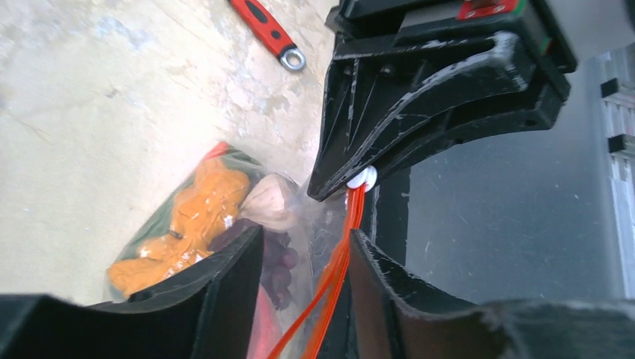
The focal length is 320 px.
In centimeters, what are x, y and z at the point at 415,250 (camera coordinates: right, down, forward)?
(12.4, 9.2, 42.4)

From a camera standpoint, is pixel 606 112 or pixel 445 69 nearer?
pixel 445 69

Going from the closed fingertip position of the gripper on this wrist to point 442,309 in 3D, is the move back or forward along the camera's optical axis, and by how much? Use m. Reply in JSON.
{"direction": "back", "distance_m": 0.084}

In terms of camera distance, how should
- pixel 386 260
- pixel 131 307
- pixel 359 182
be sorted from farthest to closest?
pixel 359 182 > pixel 386 260 > pixel 131 307

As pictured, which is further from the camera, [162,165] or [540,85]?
[162,165]

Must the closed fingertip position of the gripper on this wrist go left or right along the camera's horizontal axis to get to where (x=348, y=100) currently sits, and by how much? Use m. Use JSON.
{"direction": "right", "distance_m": 0.022}

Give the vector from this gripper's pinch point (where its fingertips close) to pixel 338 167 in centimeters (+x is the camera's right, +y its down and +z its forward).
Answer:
(1.6, -3.2, 2.4)

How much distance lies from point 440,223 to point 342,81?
32.5cm

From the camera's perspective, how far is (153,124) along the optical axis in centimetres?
37.3

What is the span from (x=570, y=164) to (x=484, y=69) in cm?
56.6

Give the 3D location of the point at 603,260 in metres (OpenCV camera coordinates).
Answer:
(0.452, 0.128, 0.513)

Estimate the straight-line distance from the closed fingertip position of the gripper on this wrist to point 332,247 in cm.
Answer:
25.9

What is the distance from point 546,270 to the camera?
0.477 metres

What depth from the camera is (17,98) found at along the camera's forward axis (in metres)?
0.339

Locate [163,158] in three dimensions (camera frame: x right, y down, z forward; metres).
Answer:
(-0.181, -0.026, 0.368)

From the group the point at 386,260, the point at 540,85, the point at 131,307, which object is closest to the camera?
the point at 131,307

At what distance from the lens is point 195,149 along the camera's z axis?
381mm

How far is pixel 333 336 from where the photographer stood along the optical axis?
374 mm

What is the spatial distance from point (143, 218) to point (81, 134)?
114 mm

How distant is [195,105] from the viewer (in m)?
0.392

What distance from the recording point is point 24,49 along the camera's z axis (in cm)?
35.2

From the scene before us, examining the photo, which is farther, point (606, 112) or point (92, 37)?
point (606, 112)

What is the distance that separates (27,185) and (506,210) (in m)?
0.598

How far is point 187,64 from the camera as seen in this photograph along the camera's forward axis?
1.313 ft

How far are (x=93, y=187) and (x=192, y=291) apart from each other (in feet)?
1.115

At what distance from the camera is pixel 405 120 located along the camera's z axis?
5.66 inches

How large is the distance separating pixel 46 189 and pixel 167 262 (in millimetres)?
202
